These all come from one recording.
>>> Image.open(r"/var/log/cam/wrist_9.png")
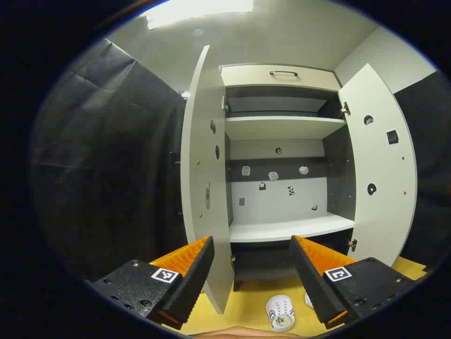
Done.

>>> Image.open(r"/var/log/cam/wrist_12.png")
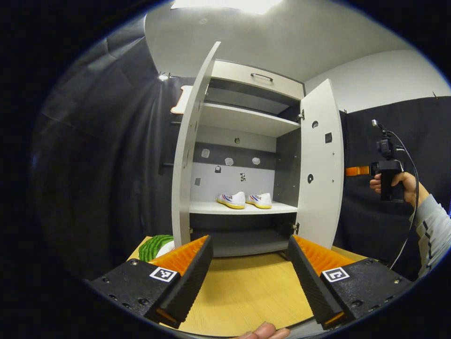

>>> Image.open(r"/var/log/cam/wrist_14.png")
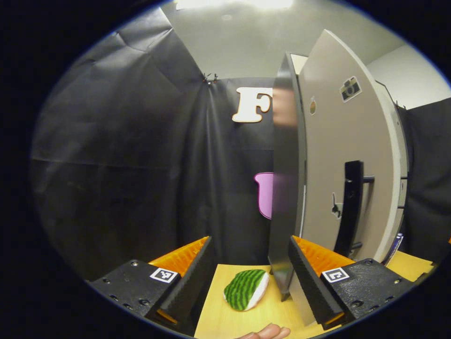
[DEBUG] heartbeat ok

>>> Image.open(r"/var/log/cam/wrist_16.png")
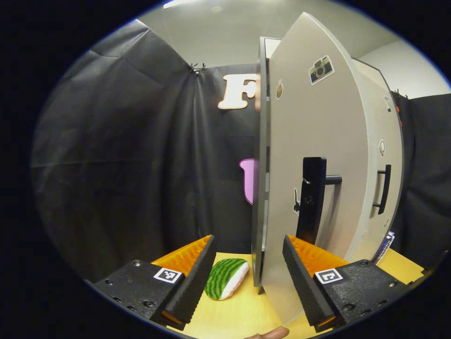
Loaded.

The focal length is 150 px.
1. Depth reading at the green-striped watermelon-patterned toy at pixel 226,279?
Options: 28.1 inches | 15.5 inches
15.5 inches
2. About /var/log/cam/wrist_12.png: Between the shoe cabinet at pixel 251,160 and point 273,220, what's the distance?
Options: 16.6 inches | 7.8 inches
16.6 inches
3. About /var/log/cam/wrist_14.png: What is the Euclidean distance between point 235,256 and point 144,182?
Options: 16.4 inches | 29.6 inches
29.6 inches
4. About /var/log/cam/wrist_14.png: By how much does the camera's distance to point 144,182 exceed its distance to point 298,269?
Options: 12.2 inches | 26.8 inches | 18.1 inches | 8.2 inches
12.2 inches
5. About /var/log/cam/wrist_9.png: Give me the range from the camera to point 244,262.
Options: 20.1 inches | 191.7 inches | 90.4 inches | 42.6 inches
20.1 inches
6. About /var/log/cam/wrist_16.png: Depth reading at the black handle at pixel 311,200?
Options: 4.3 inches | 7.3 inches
4.3 inches
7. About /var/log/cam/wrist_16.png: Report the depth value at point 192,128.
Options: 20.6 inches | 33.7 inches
33.7 inches
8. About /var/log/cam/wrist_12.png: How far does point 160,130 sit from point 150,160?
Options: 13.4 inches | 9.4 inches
9.4 inches
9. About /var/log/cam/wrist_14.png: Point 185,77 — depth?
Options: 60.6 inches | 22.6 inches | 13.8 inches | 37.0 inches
22.6 inches
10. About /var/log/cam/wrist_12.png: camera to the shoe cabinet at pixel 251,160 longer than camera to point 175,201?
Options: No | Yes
Yes
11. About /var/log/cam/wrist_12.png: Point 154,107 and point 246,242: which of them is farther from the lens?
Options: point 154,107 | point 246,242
point 154,107
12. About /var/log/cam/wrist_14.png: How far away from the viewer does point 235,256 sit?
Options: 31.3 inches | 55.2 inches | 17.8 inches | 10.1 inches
31.3 inches
